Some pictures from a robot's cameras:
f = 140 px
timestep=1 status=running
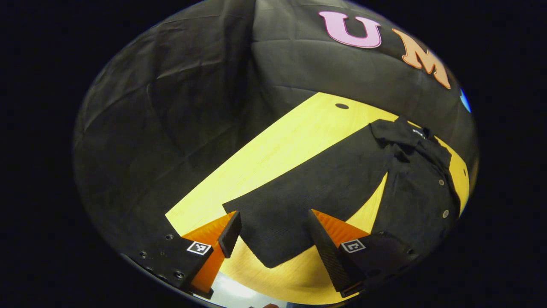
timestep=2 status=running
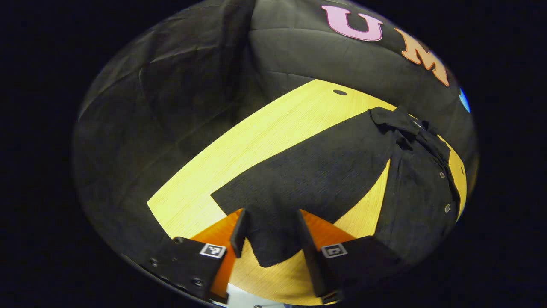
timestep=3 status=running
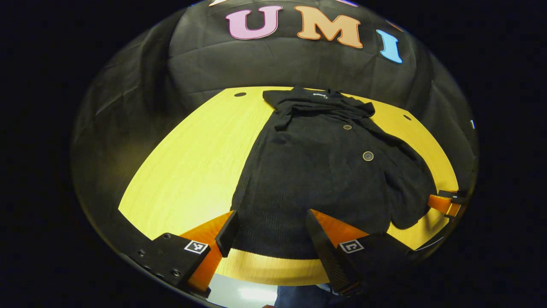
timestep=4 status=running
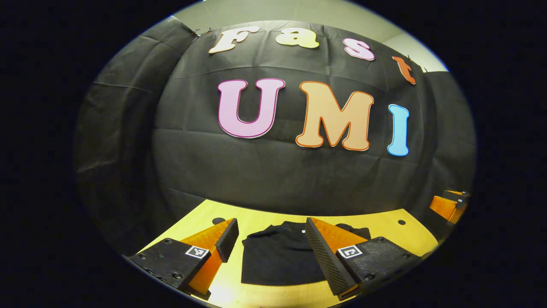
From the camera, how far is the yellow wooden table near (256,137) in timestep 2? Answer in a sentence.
It's roughly 0.210 meters from the lens.
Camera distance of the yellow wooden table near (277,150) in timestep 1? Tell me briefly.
0.251 meters from the camera.
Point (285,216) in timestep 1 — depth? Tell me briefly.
Roughly 0.156 meters.
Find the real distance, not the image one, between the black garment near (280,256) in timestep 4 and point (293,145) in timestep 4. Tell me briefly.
~0.449 meters
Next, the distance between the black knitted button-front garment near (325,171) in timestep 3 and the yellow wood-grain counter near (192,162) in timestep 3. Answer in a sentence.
That's roughly 0.240 meters.
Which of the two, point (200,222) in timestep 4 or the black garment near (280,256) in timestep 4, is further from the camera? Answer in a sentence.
Point (200,222) in timestep 4 lies farther out.
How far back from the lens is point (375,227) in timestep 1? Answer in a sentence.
It's 0.120 meters away.
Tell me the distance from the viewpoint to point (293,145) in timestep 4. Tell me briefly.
About 0.532 meters.
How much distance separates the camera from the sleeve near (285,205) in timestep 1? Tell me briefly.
Close to 0.168 meters.
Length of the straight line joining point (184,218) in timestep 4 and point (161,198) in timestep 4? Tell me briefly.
Around 0.475 meters, point to point.
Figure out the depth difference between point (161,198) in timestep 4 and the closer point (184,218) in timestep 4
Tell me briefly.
Estimated 0.251 meters.
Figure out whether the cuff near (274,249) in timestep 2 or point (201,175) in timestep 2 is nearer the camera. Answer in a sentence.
The cuff near (274,249) in timestep 2 is closer.
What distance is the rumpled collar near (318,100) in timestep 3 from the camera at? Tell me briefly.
About 0.317 meters from the camera.
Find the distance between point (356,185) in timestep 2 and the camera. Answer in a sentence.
That's 0.147 meters.
